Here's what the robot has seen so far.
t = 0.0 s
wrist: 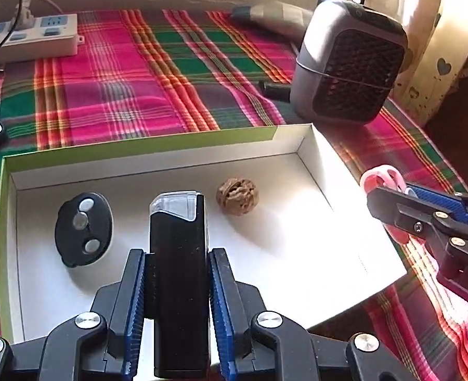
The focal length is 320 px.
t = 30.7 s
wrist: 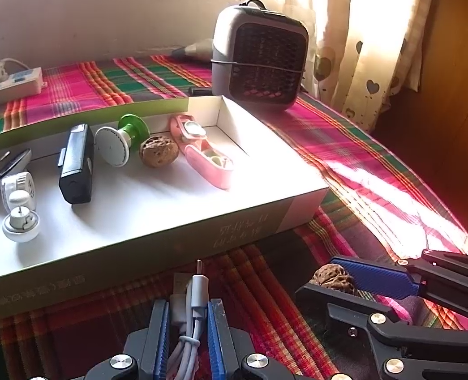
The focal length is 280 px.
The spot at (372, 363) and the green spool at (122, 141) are 19.6 centimetres apart.
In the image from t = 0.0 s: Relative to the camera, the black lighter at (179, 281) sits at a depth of 10.0 centimetres.
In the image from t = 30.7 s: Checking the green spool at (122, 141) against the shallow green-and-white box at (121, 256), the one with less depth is the shallow green-and-white box.
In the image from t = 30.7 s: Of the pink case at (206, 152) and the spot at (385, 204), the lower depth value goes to the pink case at (206, 152).
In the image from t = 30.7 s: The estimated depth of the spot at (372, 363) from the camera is 8.3 centimetres.
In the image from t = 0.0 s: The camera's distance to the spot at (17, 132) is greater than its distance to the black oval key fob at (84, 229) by 5.0 centimetres.
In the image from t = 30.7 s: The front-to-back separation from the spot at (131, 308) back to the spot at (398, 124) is 75.0 centimetres.
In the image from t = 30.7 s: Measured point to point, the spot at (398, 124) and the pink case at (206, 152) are 93.6 centimetres apart.
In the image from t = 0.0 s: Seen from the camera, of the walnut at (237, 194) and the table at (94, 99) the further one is the table.
